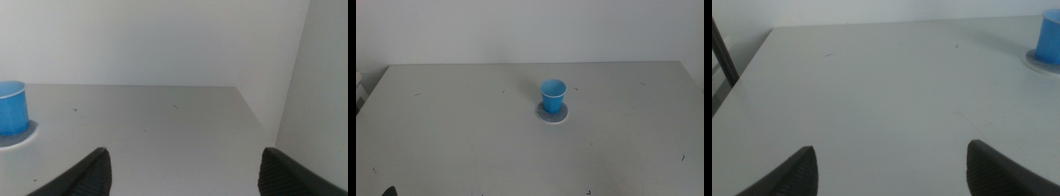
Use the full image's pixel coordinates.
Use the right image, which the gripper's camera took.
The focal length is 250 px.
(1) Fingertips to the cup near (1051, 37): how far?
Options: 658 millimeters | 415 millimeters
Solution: 415 millimeters
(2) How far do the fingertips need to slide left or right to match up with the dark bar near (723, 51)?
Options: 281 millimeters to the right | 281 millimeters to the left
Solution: 281 millimeters to the left
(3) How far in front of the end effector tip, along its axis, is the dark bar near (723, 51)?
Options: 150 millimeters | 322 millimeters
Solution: 322 millimeters
